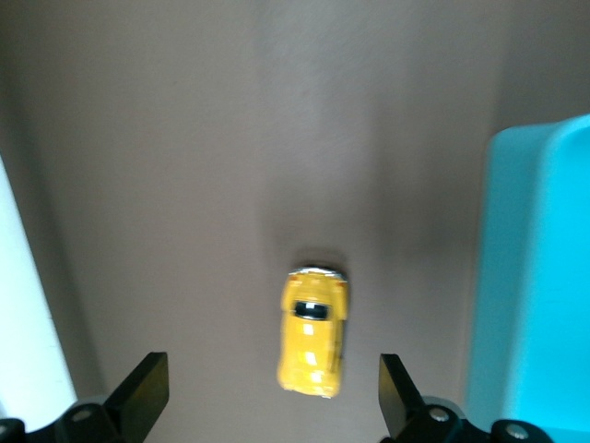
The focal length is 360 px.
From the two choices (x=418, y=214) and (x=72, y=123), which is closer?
(x=418, y=214)

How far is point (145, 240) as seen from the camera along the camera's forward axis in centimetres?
29.4

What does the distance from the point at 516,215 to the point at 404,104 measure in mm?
91

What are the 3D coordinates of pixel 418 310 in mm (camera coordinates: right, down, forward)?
(89, 63, 263)

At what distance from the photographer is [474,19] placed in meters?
0.19

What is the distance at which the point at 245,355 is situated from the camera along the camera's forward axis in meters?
0.31

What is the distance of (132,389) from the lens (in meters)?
0.12

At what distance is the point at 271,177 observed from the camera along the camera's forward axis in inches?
9.96

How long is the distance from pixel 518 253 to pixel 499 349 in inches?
2.39

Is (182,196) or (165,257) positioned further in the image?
(165,257)

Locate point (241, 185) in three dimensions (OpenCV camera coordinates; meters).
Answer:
(-0.041, -0.029, 0.260)

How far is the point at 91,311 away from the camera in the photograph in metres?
0.33

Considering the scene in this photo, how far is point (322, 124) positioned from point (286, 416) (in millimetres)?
258

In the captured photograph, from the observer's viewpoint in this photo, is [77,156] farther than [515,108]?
Yes

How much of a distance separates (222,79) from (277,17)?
0.169ft

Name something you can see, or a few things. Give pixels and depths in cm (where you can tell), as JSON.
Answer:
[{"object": "car", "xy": [313, 334], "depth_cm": 25.1}, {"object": "teal bin", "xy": [539, 277]}]

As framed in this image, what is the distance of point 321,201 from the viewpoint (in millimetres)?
251

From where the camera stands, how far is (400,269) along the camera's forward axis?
256 millimetres
